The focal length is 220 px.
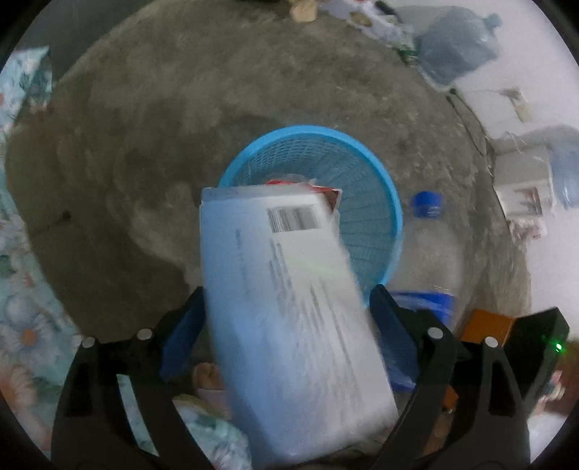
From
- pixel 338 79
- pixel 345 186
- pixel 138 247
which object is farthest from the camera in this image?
pixel 338 79

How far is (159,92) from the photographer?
1.274ft

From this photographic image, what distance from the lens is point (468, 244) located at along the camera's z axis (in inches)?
23.90

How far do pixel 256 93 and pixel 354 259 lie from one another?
425 mm

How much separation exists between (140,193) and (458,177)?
95.2 cm

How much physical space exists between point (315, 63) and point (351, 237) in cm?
49.6

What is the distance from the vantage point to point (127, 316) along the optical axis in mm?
370

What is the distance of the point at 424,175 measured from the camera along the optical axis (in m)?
0.569

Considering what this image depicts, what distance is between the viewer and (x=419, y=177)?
1.844ft

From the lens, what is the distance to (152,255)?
39.5 centimetres

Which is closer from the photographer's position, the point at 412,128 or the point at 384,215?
the point at 384,215

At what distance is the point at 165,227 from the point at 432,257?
0.681 meters

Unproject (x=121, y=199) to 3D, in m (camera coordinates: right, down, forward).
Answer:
(-0.362, -0.070, 0.375)

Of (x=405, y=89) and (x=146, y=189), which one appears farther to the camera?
(x=405, y=89)

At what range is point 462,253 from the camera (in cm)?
59.6

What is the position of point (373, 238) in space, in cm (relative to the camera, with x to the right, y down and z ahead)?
(12.4, 0.9, 31.8)

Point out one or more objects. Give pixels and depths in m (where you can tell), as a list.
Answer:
- blue mesh basket (362, 152)
- white carton (290, 318)
- concrete floor (163, 127): 0.397 m

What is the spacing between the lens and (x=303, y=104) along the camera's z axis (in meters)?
0.479
